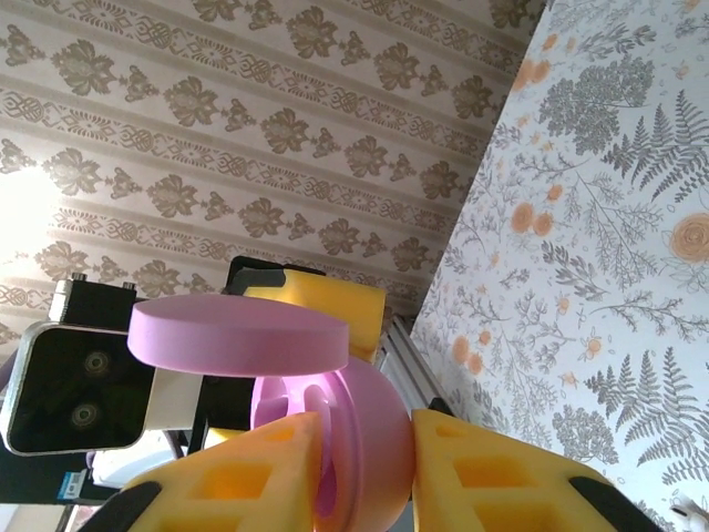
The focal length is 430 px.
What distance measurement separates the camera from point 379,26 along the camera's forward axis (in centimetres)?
62.5

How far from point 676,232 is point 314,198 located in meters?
0.490

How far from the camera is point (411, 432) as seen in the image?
0.276 ft

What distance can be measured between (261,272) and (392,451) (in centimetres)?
8.3

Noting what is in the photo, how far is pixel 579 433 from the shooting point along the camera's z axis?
0.412 metres

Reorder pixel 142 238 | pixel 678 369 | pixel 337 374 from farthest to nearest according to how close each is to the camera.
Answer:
pixel 142 238 > pixel 678 369 > pixel 337 374

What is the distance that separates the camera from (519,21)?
2.194 ft

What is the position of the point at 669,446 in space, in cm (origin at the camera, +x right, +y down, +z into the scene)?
(24.5, 14.2, 33.6)

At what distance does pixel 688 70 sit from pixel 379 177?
42.4 centimetres

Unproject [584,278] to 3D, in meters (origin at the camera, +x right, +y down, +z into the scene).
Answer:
(0.234, 0.014, 0.444)

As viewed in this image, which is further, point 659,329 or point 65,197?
point 65,197

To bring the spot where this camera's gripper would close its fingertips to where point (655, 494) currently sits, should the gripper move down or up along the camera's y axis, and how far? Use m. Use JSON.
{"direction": "down", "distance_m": 0.146}

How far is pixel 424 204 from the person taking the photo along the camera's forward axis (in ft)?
2.479

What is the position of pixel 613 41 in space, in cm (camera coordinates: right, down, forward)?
(28.2, -24.7, 47.1)

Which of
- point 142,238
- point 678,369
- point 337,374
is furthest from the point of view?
point 142,238

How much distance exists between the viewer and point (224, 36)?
23.02 inches

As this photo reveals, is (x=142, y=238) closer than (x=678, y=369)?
No

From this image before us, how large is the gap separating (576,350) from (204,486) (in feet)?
1.463

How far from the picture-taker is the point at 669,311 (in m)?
0.357

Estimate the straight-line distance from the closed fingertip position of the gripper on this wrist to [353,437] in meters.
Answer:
0.013

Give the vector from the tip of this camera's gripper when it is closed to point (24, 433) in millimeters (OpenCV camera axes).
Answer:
(-106, 18, 42)

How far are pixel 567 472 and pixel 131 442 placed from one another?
0.151m

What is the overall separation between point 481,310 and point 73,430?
521mm

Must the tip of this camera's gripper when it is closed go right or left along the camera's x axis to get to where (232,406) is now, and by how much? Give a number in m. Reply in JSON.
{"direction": "left", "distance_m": 0.051}

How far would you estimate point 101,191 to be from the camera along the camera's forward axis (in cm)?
62.5

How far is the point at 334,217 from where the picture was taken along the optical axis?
727 millimetres

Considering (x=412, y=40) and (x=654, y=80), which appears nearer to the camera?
(x=654, y=80)
